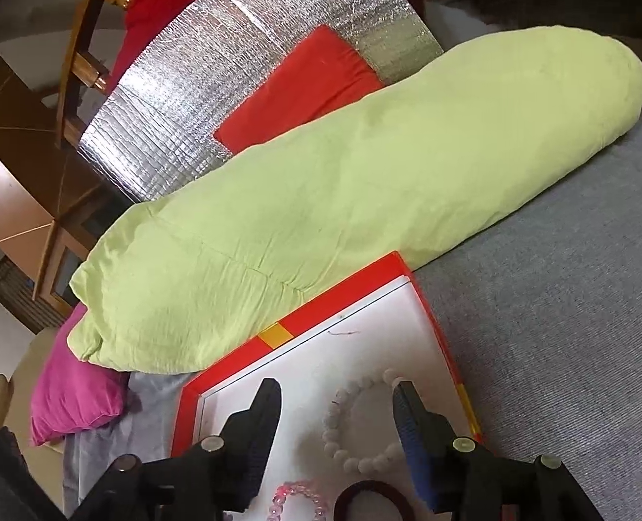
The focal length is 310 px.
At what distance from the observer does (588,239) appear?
0.468 ft

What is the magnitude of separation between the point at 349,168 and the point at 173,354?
29.5 cm

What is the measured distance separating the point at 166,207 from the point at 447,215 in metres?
0.323

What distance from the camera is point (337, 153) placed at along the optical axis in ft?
0.776

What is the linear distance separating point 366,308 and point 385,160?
0.113 m

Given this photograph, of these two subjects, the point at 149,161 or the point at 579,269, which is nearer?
the point at 579,269

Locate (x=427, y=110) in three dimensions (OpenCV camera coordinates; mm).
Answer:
(79, -118, 203)

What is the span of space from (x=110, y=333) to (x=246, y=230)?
261mm

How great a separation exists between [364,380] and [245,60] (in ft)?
2.651

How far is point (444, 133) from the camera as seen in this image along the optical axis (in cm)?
19.2

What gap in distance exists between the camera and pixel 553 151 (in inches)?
6.45

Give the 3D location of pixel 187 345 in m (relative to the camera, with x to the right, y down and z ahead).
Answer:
(-0.161, 0.097, 0.327)

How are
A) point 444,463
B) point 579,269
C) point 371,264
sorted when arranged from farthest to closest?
1. point 371,264
2. point 579,269
3. point 444,463

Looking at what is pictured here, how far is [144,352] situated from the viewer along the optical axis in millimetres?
324

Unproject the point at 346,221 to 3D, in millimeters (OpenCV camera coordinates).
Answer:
(19, -31, 235)

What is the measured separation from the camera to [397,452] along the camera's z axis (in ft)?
0.436

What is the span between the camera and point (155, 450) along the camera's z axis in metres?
0.312

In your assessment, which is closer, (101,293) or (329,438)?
(329,438)

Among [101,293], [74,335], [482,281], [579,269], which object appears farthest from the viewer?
[74,335]

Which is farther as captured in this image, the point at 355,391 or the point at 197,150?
the point at 197,150

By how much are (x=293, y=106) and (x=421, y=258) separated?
590mm

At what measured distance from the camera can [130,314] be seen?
313 mm

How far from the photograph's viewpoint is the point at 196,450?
0.228ft
